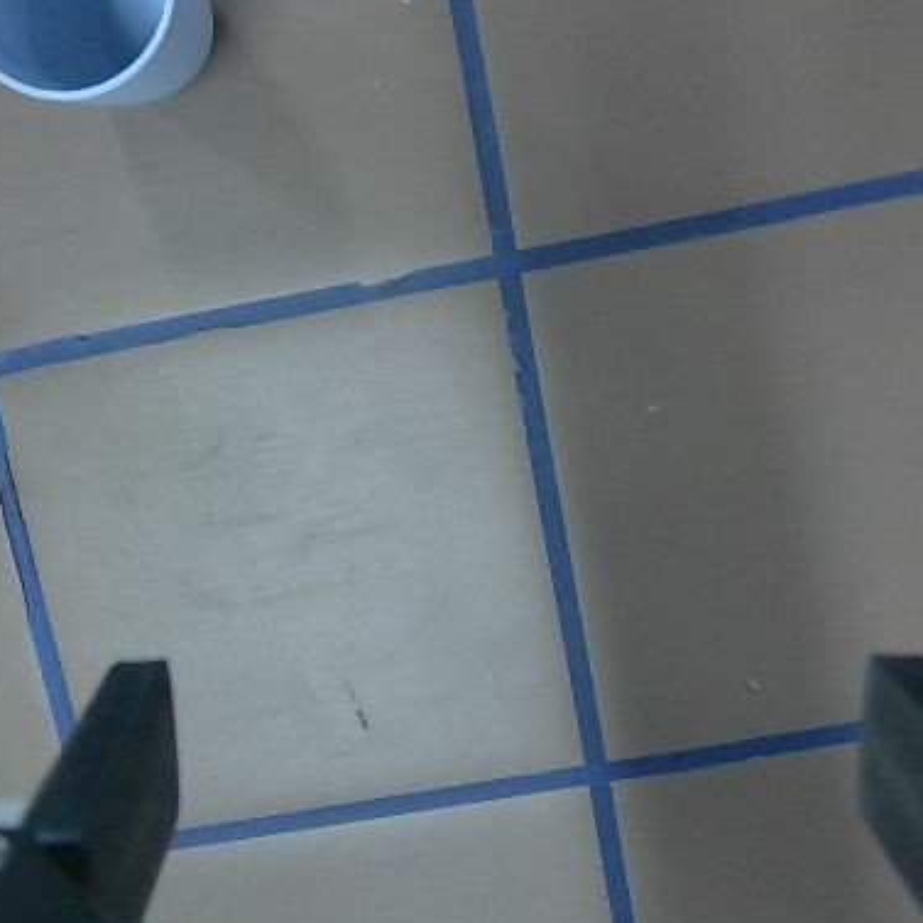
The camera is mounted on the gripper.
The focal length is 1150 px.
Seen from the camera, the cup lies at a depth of 46.7 cm.
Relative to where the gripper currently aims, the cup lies 16.4 cm to the left and 13.4 cm up.
